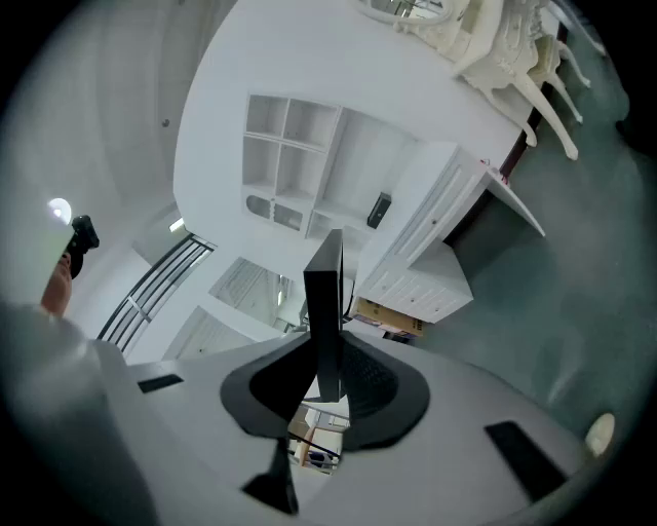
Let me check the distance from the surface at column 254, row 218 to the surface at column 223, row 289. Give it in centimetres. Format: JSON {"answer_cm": 170.6}
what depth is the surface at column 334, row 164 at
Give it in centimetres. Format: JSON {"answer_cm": 104.1}
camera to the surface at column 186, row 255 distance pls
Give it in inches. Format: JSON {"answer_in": 85.2}
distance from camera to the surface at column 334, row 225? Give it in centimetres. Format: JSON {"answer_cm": 139.9}
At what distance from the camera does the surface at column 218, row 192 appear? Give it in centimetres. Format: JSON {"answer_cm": 152.6}
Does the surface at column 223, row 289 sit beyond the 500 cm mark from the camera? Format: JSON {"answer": false}
